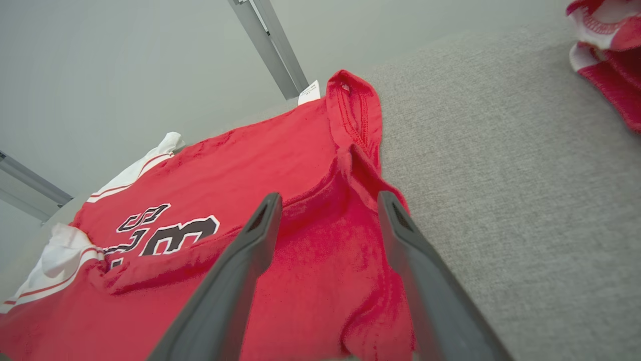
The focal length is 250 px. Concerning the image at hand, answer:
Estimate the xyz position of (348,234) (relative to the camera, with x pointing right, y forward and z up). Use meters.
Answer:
(0.017, 0.144, -0.033)

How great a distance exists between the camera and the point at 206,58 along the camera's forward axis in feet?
1.919

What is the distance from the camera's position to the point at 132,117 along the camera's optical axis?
0.700m

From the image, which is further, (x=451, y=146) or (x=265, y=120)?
(x=265, y=120)

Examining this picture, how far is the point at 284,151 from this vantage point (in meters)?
0.228

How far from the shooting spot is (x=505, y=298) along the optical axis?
0.098 meters

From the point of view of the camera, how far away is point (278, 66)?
59.7 centimetres

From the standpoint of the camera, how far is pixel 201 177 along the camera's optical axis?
10.08 inches

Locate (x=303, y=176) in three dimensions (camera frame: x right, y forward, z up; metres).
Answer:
(-0.013, 0.191, 0.001)

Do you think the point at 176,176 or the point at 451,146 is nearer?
the point at 451,146

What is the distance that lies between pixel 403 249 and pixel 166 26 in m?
0.691

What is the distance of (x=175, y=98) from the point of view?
25.89 inches

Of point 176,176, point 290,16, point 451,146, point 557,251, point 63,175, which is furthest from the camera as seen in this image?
point 63,175

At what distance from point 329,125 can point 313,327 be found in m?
0.161

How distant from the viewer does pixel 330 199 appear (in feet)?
0.506

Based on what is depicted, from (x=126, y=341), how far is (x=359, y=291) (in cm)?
15.7

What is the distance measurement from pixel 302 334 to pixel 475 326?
0.086 meters

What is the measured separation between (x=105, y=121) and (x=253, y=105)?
0.458m

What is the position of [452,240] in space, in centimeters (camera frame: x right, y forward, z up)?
(6.5, 12.0, -3.1)

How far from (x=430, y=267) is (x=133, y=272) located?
0.212 m

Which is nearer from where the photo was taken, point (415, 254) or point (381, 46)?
point (415, 254)

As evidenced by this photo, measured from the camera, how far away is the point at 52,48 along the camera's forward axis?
56.4 cm

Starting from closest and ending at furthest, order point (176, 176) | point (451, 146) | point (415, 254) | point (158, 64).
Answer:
point (415, 254), point (451, 146), point (176, 176), point (158, 64)
